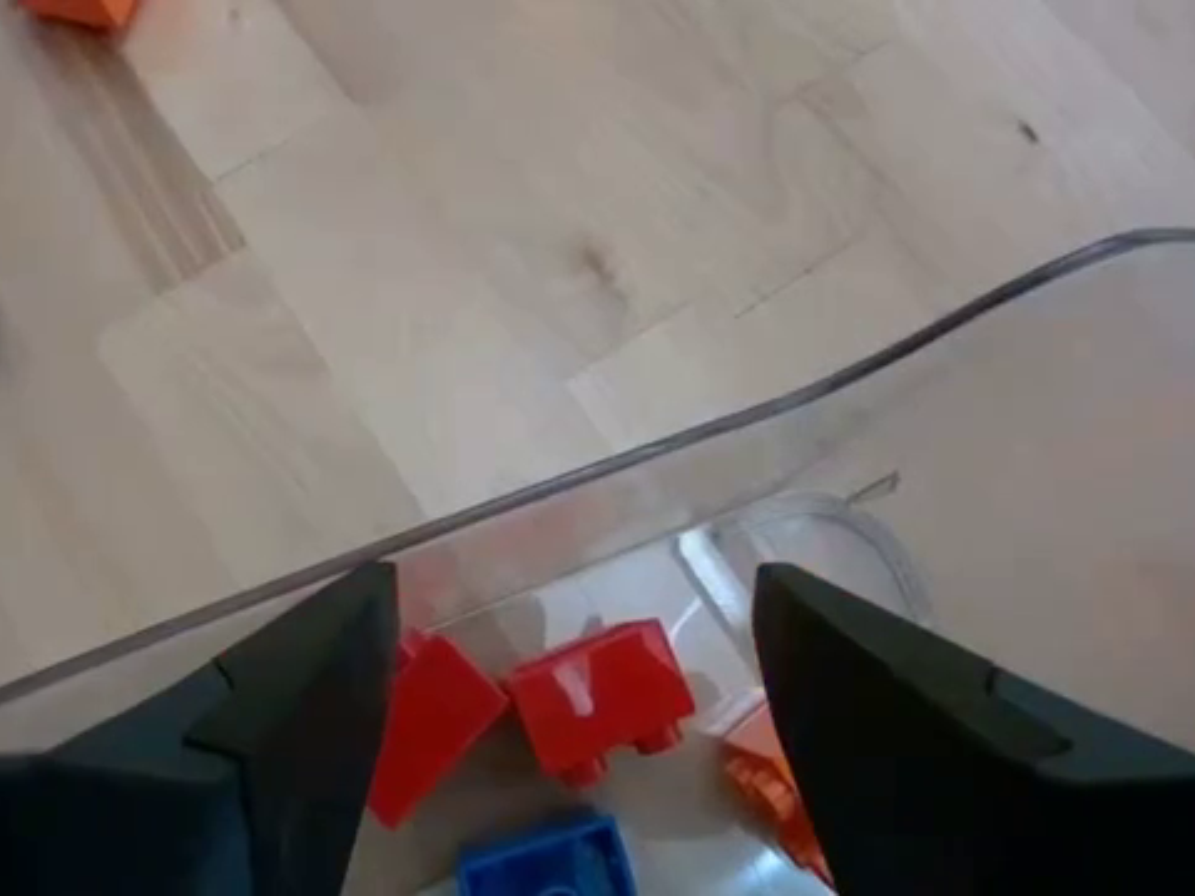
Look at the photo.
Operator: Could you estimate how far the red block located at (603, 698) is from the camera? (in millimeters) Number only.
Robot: 160
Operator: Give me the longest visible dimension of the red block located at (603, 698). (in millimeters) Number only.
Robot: 33
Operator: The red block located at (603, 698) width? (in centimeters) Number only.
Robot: 2.2
